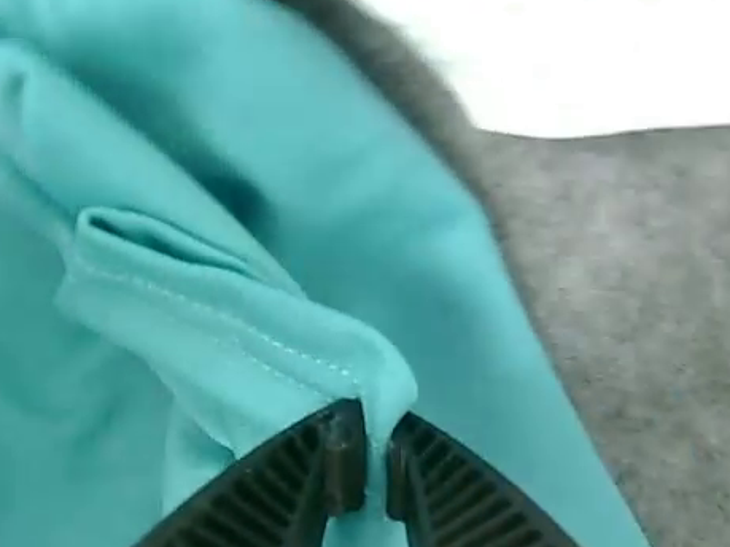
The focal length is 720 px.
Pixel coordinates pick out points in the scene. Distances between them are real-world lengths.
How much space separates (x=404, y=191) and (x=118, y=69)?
0.058 meters

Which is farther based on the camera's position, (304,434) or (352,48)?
(352,48)

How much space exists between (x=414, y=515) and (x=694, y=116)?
11.1 cm

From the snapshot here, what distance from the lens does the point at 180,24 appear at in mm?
137

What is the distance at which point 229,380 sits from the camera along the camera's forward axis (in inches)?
5.66

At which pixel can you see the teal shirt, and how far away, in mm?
[217,290], 139 mm

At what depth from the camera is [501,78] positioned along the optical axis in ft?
0.508

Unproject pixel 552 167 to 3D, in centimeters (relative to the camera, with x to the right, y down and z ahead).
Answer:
(4.2, -2.4, 15.9)

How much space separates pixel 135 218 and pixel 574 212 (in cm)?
9.3

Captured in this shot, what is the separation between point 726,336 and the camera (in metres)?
0.167

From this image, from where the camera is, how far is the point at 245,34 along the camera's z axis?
0.136 m

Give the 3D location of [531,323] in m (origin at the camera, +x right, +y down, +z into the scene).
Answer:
(0.039, 0.012, 0.165)

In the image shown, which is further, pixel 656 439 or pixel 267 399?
pixel 656 439

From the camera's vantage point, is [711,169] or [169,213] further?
[711,169]

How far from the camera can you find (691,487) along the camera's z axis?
0.570ft

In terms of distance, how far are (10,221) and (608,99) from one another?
0.126 meters

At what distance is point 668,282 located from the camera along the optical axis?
0.164 metres

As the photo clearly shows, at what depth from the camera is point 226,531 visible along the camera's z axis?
3.73 inches
